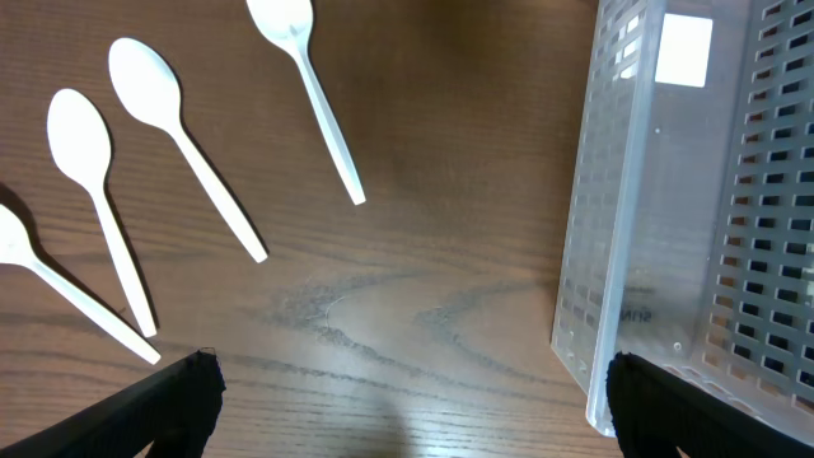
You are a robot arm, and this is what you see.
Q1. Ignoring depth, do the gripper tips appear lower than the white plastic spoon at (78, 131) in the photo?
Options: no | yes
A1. yes

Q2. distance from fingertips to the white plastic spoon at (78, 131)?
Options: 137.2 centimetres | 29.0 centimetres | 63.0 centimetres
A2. 29.0 centimetres

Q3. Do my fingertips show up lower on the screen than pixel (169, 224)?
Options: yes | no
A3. yes

